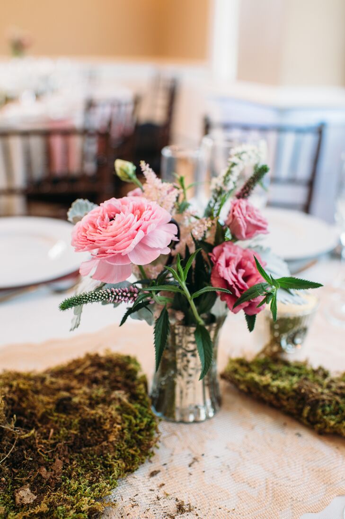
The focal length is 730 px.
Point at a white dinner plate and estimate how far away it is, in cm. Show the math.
Location: (298, 234)
Edge pixels: (268, 227), (337, 244)
Apparent span = √((337 - 268)² + (244 - 227)²) = 71 px
Physical span ≈ 11.6 cm
Distance from the camera = focal length · physical span / apparent span = 730 · 11.6 / 71 = 119.3 cm
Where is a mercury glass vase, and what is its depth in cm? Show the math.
Location: (185, 377)
Edge pixels: (181, 421), (192, 327)
Apparent span = √((192 - 181)² + (421 - 327)²) = 95 px
Physical span ≈ 11.0 cm
Distance from the camera = focal length · physical span / apparent span = 730 · 11.0 / 95 = 84.5 cm
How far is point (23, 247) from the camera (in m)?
1.198
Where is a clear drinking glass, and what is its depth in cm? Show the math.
Location: (220, 158)
Edge pixels: (207, 135), (267, 202)
Apparent span = √((267 - 207)² + (202 - 135)²) = 90 px
Physical span ≈ 15.0 cm
Distance from the camera = focal length · physical span / apparent span = 730 · 15.0 / 90 = 121.7 cm
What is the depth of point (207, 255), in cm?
80.6
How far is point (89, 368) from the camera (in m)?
0.896
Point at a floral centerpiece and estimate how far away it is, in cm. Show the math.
Location: (180, 272)
Edge pixels: (176, 178), (197, 419)
Apparent span = √((197 - 176)² + (419 - 178)²) = 242 px
Physical span ≈ 26.0 cm
Distance from the camera = focal length · physical span / apparent span = 730 · 26.0 / 242 = 78.4 cm
